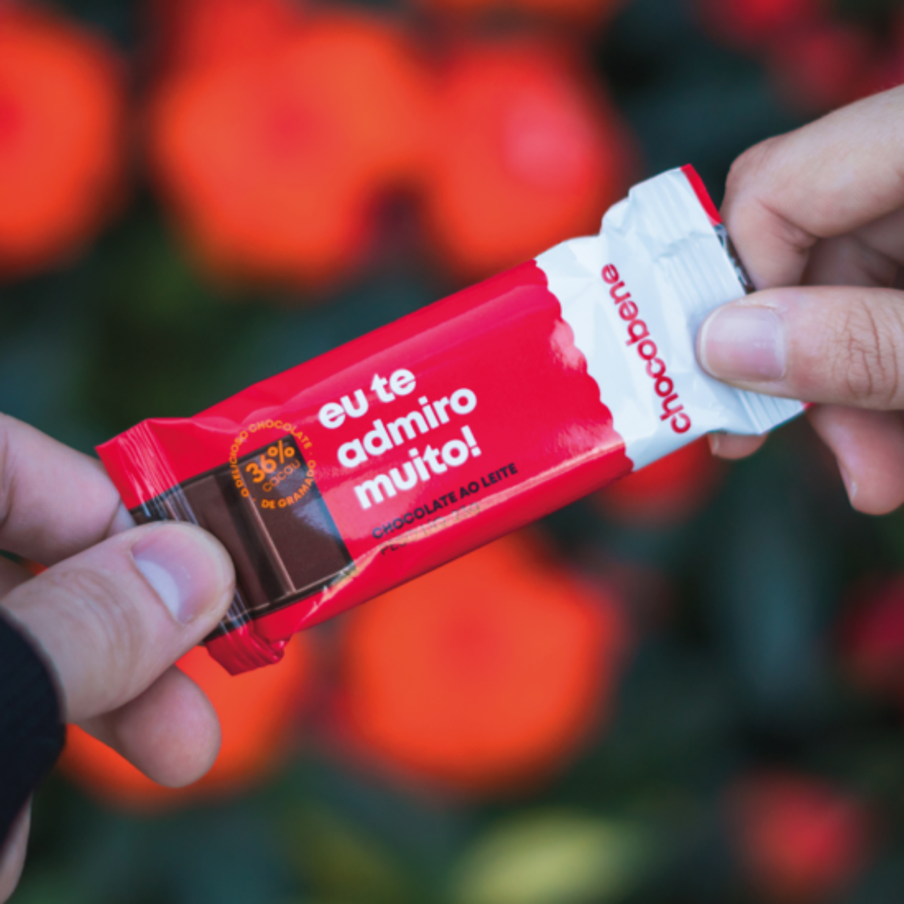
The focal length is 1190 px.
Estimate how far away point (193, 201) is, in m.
0.237
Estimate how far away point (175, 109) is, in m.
0.235
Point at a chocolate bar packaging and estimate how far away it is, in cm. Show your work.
Position in the image: (454, 419)
Edges: (138, 518), (745, 281)
Span in pixels = √((745 - 138)² + (518 - 281)²) = 652 px
Physical span ≈ 12.1 cm
Distance = focal length × physical span / span in pixels = 1190 × 12.1 / 652 = 22.1 cm
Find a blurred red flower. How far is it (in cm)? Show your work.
Position in the image: (480, 668)
Edges: (345, 710), (622, 625)
Span in pixels = √((622 - 345)² + (710 - 625)²) = 290 px
Physical span ≈ 5.8 cm
Distance = focal length × physical span / span in pixels = 1190 × 5.8 / 290 = 23.8 cm
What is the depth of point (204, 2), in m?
0.246
